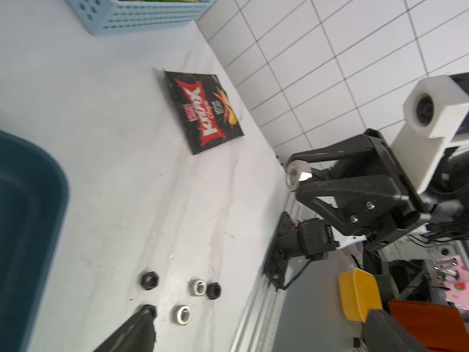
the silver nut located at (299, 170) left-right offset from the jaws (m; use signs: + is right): +0.041
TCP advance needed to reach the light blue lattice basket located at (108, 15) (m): 0.358
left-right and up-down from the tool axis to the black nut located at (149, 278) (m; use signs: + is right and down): -0.147, +0.180
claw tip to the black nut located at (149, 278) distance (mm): 299
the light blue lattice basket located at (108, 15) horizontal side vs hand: left
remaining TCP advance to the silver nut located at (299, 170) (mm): 131
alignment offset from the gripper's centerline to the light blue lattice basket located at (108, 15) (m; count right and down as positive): -0.211, -0.136
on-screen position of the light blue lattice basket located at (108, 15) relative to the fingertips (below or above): above
